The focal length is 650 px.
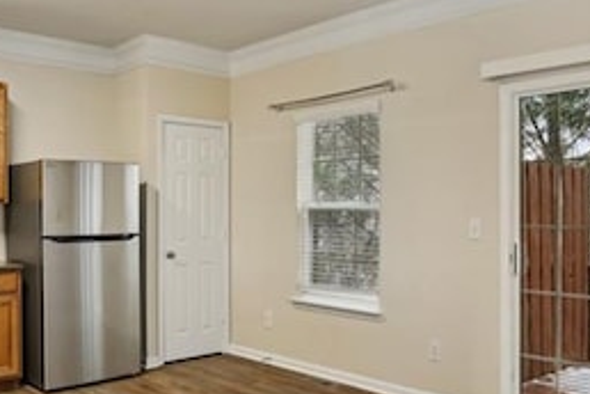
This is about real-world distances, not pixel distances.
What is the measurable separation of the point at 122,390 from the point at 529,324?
114 inches

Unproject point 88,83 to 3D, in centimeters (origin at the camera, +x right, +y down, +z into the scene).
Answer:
(-182, -98, 582)

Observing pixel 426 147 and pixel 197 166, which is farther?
pixel 197 166

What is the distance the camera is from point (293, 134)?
17.6 ft

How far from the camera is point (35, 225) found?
483cm

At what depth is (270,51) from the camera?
5558mm

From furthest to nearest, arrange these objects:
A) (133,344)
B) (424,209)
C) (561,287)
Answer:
(133,344) > (424,209) > (561,287)

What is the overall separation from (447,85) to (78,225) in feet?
9.37

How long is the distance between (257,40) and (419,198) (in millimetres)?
2115

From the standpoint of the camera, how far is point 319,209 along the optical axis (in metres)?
5.23

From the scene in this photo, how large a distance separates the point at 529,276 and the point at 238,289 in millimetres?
2792

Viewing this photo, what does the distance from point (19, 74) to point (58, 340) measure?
7.27 feet

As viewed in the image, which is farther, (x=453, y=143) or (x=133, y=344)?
(x=133, y=344)

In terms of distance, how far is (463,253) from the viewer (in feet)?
13.5

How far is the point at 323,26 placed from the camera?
5.06 m

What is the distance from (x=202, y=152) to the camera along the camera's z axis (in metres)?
5.82

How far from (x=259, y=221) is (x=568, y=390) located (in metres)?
2.88

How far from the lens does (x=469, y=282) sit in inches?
160

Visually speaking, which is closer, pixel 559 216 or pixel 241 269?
pixel 559 216

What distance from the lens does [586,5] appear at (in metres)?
3.58

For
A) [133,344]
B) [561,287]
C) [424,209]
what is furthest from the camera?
[133,344]

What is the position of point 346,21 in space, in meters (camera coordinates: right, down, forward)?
(0.39, -1.29, 4.88)

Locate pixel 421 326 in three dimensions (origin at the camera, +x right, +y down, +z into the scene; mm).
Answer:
(863, 883, 4328)
